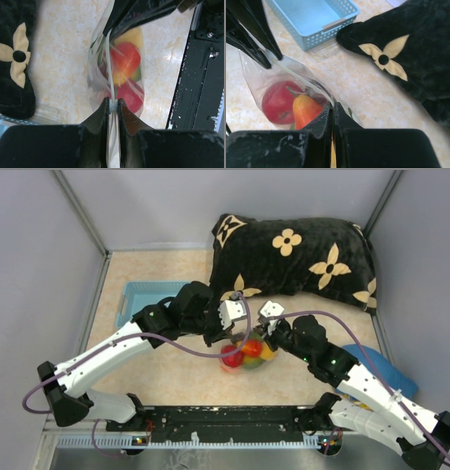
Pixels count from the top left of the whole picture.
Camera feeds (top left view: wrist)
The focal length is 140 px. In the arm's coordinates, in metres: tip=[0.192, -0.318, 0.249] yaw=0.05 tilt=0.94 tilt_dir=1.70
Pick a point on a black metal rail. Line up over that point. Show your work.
Black metal rail: pixel (196, 87)
Where the gripper would land: (114, 102)
Offset right in the picture ≈ 0.193 m
Offset up in the picture ≈ 0.023 m
Picture right, in the arm's axes = (cos(yaw), sin(yaw)) = (cos(0.05), sin(0.05)) = (0.999, 0.050)
Picture up, in the arm's axes = (-sin(yaw), cos(yaw)) = (-0.050, 0.999)
Move = offset right · picture right + offset up · picture up = 0.193 · (0.999, 0.050) + 0.023 · (-0.050, 0.999) = (0.192, 0.033) m
Target = tip + move = (0.192, -0.318) + (0.192, 0.033) = (0.384, -0.285) m
Distance to move = √(0.192² + 0.033²) = 0.195 m
Lined up already (within 0.02 m)? 0.195 ≥ 0.02, so no
